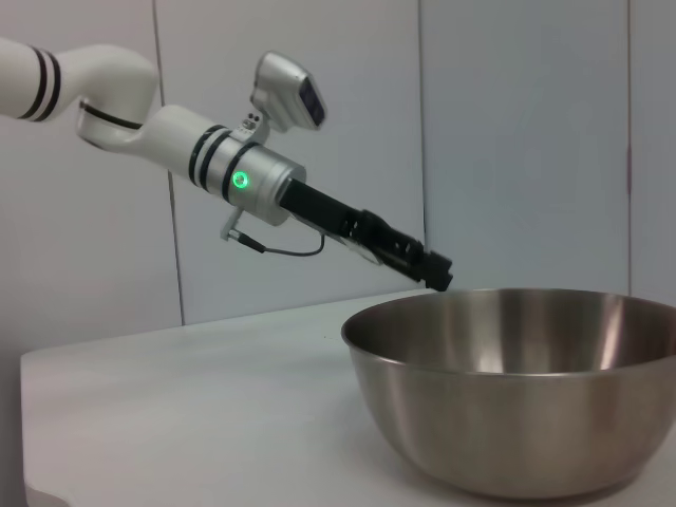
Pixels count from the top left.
Q1. Estimate how far from the lens the spot at pixel x=526, y=242 is. (in millimetres) Tell me briefly.
A1. Looks like 810 mm.

Q2. Estimate how far from the lens the spot at pixel x=659, y=27 is. (in millimetres) Tell me briefly.
A2. 615 mm or so.

Q3. Quick one: depth of the spot at pixel x=603, y=249, in millimetres? Tell me briefly.
A3. 710 mm or so.

Q4. Along the viewing direction, how far away is the spot at pixel x=445, y=352, in millimetres? Tell me briefly.
A4. That's 492 mm.

Q5. Which lies at the greater depth: the spot at pixel x=396, y=112 or the spot at pixel x=655, y=150? Tell me briefly.
A5. The spot at pixel x=396, y=112, I'd say.

